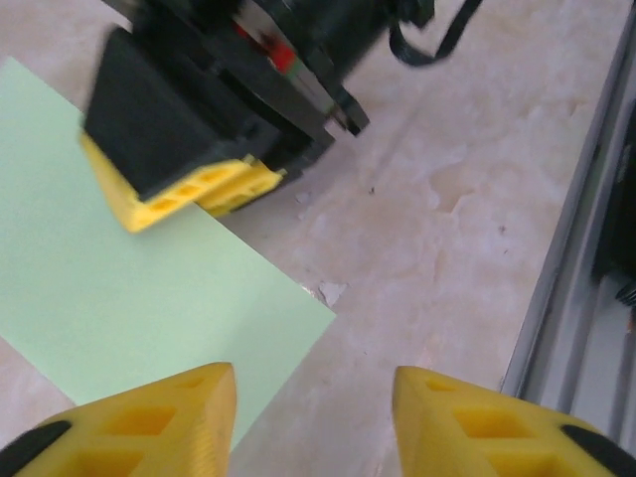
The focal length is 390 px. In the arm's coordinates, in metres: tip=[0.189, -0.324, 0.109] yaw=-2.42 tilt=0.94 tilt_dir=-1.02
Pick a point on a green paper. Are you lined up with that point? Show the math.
Green paper: at (113, 310)
Going straight down, the gripper lands at: (266, 408)
Offset right in the picture ≈ -0.069 m
Offset up in the picture ≈ 0.035 m
Picture right, in the arm's axes = (cos(yaw), sin(yaw)) = (cos(-2.42), sin(-2.42)) = (-0.751, -0.661)
Picture up, in the arm's axes = (-sin(yaw), cos(yaw)) = (0.661, -0.751)
Move = offset right * picture right + offset up * picture up = -0.069 * (-0.751, -0.661) + 0.035 * (0.661, -0.751) = (0.075, 0.019) m
Target = tip + move = (0.189, -0.324) + (0.075, 0.019) = (0.264, -0.305) m
Length of the move = sqrt(0.075^2 + 0.019^2) = 0.077 m
Lined up (within 0.02 m)? 0.077 >= 0.02, so no
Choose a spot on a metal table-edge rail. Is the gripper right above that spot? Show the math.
Metal table-edge rail: at (570, 367)
Going straight down, the gripper lands at: (266, 408)
Offset right in the picture ≈ 0.166 m
Offset up in the picture ≈ 0.024 m
Picture right, in the arm's axes = (cos(yaw), sin(yaw)) = (cos(-2.42), sin(-2.42)) = (-0.751, -0.661)
Picture up, in the arm's axes = (-sin(yaw), cos(yaw)) = (0.661, -0.751)
Move = offset right * picture right + offset up * picture up = 0.166 * (-0.751, -0.661) + 0.024 * (0.661, -0.751) = (-0.109, -0.128) m
Target = tip + move = (0.189, -0.324) + (-0.109, -0.128) = (0.080, -0.452) m
Length of the move = sqrt((-0.109)^2 + (-0.128)^2) = 0.168 m
Lined up (within 0.02 m)? 0.168 >= 0.02, so no
